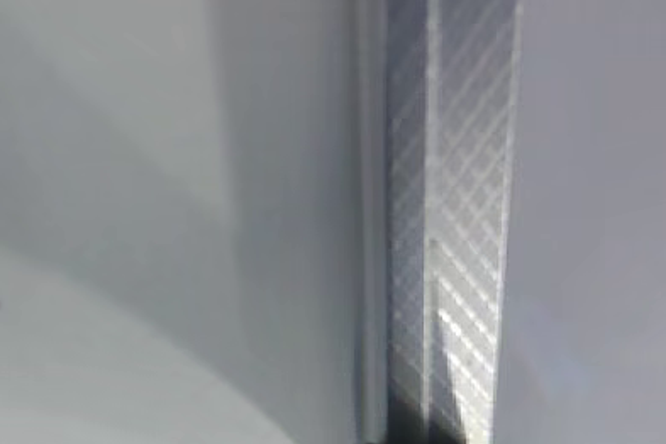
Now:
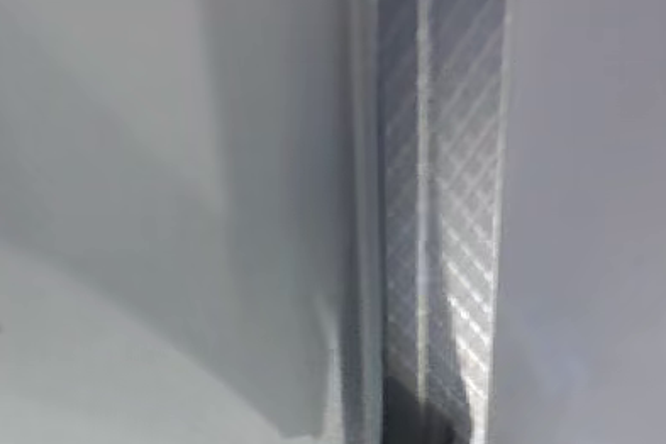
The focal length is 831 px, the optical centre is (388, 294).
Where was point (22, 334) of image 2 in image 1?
[12, 312]
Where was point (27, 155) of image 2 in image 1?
[18, 121]
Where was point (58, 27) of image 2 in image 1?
out of view
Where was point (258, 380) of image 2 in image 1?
[257, 365]
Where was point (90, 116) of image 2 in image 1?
[84, 81]
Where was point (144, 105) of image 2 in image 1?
[141, 71]
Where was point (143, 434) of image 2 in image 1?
[137, 420]
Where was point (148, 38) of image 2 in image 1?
out of view
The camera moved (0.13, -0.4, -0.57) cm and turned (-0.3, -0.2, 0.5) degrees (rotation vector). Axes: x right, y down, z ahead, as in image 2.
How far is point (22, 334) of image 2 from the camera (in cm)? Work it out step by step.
Same point in image 1: (12, 312)
Lens distortion: small
Without the rotation = (12, 312) rotated by (0.3, 0.2, -0.5) degrees = (16, 311)
Parallax in y = 311 − 334 = -23 px
Pixels from centre = 311 − 294 = 17 px
Depth = (focal length × move down − pixels from centre × move ahead) ÷ parallax = (831 × (-0.4) − 17 × (-0.57)) ÷ (-23) = (-332.4 − (-9.69)) ÷ (-23) = -322.71 ÷ (-23) = 14.0 cm
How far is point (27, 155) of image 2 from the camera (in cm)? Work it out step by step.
Same point in image 1: (18, 121)
Lens distortion: small
Without the rotation = (18, 121) rotated by (0.3, 0.2, -0.5) degrees = (20, 120)
Parallax in y = 120 − 155 = -35 px
Pixels from centre = 120 − 294 = -174 px
Depth = (focal length × move down − pixels from centre × move ahead) ÷ parallax = (831 × (-0.4) − (-174) × (-0.57)) ÷ (-35) = (-332.4 − 99.18) ÷ (-35) = -431.58 ÷ (-35) = 12.3 cm
